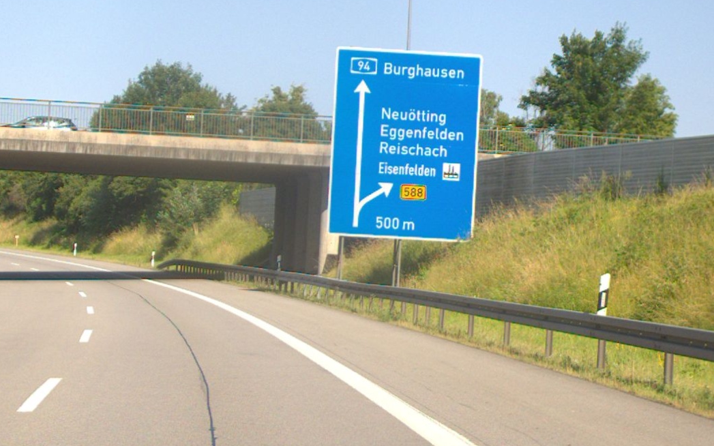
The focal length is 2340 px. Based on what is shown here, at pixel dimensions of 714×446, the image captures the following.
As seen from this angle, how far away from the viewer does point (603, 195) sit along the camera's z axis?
223 ft

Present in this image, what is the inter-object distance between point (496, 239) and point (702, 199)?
63.0 feet

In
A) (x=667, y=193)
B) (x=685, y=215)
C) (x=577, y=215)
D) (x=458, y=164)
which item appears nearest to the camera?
(x=685, y=215)

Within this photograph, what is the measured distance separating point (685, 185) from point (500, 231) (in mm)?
9063

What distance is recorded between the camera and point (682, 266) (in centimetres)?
4380

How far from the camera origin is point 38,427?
20061 mm

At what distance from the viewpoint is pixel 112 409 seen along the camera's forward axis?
73.3 feet

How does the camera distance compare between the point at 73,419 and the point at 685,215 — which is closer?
the point at 73,419

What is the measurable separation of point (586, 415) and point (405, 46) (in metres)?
55.1

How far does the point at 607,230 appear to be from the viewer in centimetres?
5919

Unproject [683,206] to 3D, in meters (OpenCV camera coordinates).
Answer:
(7.58, -0.37, 54.65)

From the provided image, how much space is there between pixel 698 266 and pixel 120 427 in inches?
936

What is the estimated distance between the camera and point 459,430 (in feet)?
63.6

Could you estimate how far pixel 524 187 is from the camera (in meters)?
79.2

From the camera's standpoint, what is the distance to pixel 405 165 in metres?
75.9

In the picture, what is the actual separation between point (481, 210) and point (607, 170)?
7.08 meters

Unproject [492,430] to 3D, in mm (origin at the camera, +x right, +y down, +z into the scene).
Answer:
(1125, 1712, 19450)

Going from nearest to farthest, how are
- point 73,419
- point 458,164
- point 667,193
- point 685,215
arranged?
point 73,419 < point 685,215 < point 667,193 < point 458,164

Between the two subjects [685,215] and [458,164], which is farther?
[458,164]

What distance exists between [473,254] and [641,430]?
5398cm

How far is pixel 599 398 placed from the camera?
2377 centimetres

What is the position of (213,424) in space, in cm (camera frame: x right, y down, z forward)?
(-124, 174, 2020)
